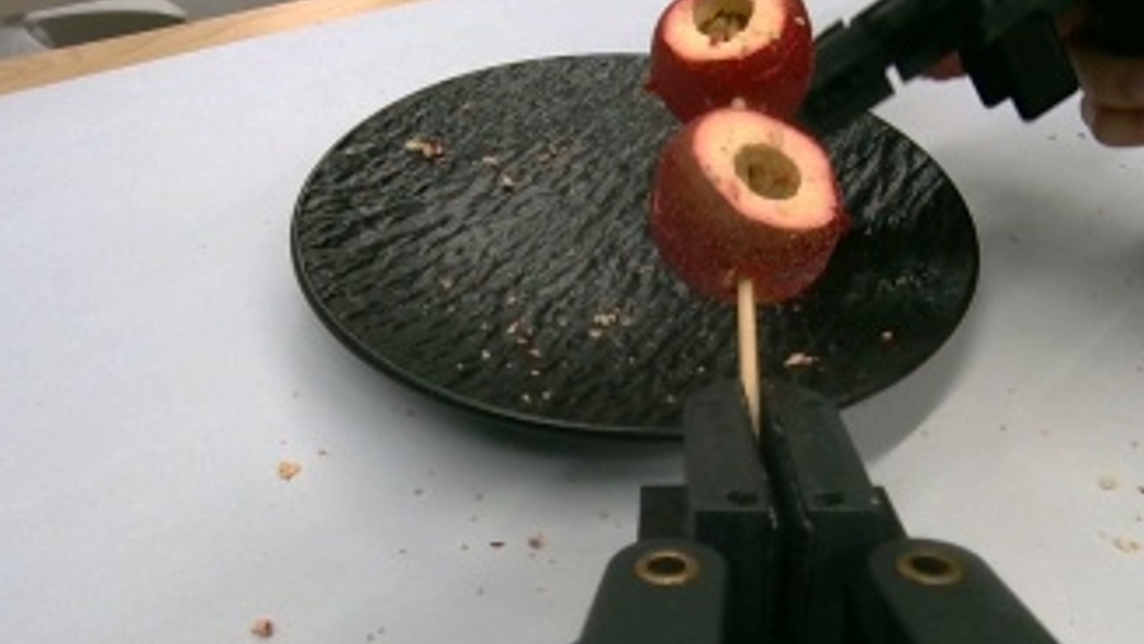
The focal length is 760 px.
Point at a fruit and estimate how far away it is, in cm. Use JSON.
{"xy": [750, 218], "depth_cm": 9.4}
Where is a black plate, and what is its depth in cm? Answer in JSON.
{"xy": [488, 281], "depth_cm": 22.3}
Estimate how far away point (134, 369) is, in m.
0.21
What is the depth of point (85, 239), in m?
0.24
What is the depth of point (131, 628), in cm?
15.5
